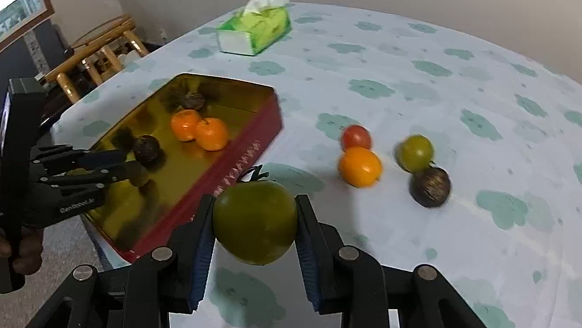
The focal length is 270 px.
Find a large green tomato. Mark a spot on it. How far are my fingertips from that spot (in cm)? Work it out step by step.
Where the fingertips would meet: pixel (256, 207), depth ≈ 12.9 cm
Large green tomato: pixel (254, 221), depth ≈ 9.8 cm
Ahead = object depth − fingertip depth = 9.8 − 12.9 = -3.1 cm
Right of the fingertips ≈ -0.1 cm
Down from the fingertips ≈ -0.3 cm
Total distance = √(ahead² + right² + down²) = √((-3.1)² + (-0.1)² + (-0.3)²) = 3.1 cm
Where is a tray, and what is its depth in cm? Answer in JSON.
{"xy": [247, 160], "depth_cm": 27.5}
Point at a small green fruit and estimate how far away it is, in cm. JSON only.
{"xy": [414, 152], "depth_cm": 22.1}
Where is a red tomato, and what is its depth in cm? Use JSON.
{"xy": [356, 137], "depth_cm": 25.0}
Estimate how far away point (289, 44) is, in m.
0.500
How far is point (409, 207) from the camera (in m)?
0.209
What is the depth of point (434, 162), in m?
0.232
